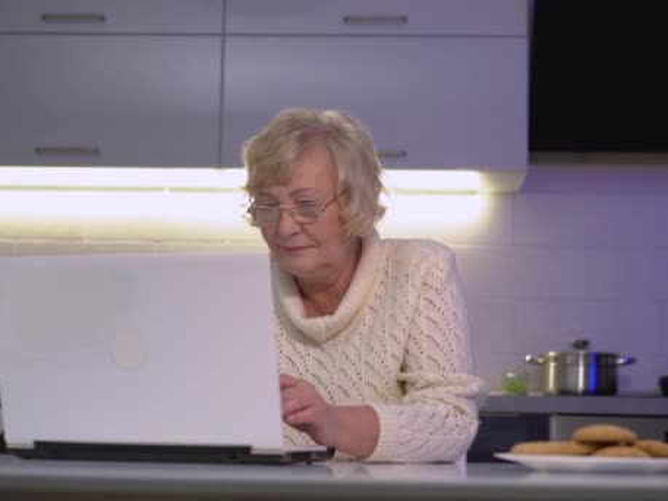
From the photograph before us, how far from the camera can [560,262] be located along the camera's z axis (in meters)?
3.81

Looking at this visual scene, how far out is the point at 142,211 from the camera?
3896 millimetres

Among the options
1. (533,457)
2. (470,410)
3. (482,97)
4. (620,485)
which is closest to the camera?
(620,485)

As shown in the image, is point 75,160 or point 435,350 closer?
point 435,350

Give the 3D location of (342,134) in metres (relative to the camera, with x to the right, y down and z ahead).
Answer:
(0.01, -0.20, 2.23)

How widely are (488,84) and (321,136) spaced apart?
1398mm

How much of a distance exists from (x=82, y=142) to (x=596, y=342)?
5.22 ft

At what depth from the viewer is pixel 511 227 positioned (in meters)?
3.82

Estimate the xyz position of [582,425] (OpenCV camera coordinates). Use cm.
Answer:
(63, 44, 324)

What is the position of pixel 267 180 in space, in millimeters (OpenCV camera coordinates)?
(-113, -118, 2172)

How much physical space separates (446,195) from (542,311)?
1.47 feet

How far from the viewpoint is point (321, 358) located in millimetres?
2190

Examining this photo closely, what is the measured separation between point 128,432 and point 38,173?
2.46 m

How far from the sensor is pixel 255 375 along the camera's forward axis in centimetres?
134

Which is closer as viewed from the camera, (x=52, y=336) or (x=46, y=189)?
(x=52, y=336)

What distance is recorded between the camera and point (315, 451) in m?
1.56

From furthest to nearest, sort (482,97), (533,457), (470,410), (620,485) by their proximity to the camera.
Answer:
(482,97) → (470,410) → (533,457) → (620,485)

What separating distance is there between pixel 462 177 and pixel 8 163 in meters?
1.27

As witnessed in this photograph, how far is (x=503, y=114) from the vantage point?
11.5 feet

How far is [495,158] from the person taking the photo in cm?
348

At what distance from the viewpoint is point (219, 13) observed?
142 inches

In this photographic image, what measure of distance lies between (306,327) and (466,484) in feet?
3.55

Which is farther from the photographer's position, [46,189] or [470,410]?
[46,189]
